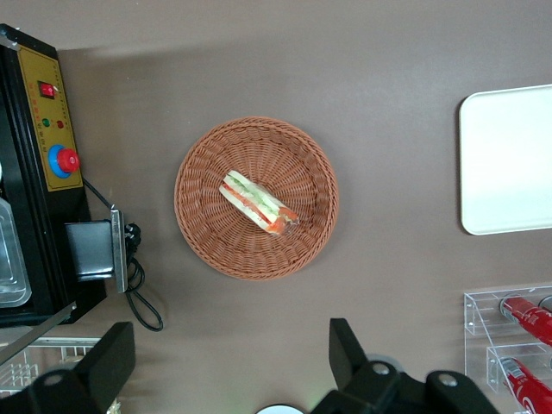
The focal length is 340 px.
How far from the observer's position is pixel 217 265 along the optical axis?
2.021 ft

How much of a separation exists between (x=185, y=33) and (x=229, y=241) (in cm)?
39.5

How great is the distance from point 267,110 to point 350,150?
17.3 centimetres

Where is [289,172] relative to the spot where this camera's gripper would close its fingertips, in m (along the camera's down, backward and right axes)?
(-0.127, -0.470, 0.033)

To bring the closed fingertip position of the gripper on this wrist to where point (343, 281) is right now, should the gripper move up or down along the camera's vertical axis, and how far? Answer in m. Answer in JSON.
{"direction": "down", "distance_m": 0.089}

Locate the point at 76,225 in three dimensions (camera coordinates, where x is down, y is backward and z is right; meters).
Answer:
(0.025, -0.602, -0.366)

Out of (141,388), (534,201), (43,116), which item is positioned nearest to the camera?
(43,116)

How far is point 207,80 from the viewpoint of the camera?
0.620m

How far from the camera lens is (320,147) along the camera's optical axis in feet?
2.080

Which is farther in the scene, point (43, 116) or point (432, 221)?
point (432, 221)

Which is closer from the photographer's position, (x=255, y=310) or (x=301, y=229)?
(x=301, y=229)

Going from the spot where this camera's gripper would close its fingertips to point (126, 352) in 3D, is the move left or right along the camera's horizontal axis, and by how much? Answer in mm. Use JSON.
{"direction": "left", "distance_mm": 50}

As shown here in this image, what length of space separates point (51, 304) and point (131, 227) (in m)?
0.183

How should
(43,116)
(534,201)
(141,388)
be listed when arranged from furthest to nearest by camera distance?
1. (141,388)
2. (534,201)
3. (43,116)

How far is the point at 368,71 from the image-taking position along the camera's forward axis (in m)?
0.609

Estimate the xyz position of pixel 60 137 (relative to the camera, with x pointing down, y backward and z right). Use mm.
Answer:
(-130, -586, -384)

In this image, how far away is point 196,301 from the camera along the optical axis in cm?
69.1

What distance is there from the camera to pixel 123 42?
2.009ft

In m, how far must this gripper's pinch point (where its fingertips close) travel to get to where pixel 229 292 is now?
0.542

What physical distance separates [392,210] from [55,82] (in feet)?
2.162

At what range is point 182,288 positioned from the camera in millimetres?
688

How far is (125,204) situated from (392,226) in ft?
1.737

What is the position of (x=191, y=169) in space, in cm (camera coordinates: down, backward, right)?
(-7.6, -60.6, -15.7)

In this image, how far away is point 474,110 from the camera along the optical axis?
2.007 ft

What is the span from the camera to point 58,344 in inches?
27.62

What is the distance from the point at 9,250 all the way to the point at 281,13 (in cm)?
60.8

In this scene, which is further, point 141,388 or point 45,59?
point 141,388
